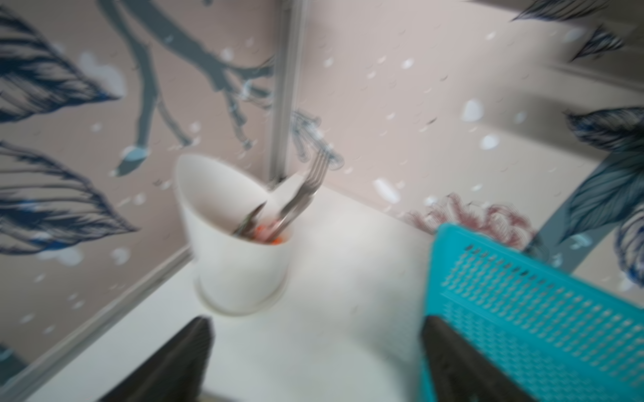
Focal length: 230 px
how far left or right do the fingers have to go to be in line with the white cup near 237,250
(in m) Left 0.075m
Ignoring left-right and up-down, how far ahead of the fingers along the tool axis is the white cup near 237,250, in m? 0.102m
